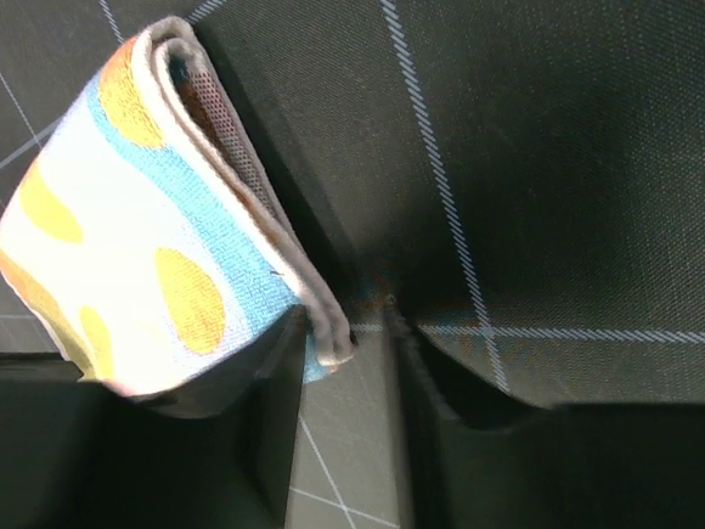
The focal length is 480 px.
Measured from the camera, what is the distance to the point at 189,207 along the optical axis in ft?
0.51

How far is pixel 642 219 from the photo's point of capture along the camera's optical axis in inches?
3.83

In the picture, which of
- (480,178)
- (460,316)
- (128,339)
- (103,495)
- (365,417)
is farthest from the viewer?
(128,339)

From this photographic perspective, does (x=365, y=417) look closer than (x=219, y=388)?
No

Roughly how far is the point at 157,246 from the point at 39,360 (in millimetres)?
180

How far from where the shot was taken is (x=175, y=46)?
0.14 m

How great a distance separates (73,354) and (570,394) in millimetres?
271

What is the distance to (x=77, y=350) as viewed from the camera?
27.6cm

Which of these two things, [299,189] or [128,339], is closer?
[299,189]

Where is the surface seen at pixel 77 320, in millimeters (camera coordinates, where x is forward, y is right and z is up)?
(252, -147, -30)

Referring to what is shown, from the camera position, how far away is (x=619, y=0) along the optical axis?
0.272 ft

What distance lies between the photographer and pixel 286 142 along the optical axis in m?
0.14

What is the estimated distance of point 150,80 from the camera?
0.13 meters

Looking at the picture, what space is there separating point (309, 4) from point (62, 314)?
225mm

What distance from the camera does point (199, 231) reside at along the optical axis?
0.524 ft

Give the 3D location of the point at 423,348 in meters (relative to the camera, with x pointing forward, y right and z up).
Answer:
(0.108, 0.016, -0.019)

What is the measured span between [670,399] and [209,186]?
0.445ft

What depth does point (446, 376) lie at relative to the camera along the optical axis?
0.09m

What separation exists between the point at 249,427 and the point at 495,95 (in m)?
0.08

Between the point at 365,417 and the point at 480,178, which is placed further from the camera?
the point at 365,417

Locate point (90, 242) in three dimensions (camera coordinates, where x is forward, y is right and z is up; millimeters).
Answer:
(209, -116, 10)

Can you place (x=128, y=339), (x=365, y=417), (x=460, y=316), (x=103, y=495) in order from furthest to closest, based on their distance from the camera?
(x=128, y=339) → (x=365, y=417) → (x=460, y=316) → (x=103, y=495)

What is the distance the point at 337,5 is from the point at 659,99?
7.3 cm
